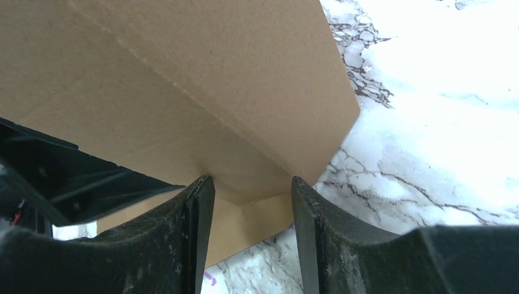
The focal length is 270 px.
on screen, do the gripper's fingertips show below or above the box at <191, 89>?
Below.

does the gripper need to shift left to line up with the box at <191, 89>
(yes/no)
Yes.

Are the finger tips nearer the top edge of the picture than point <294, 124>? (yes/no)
No.

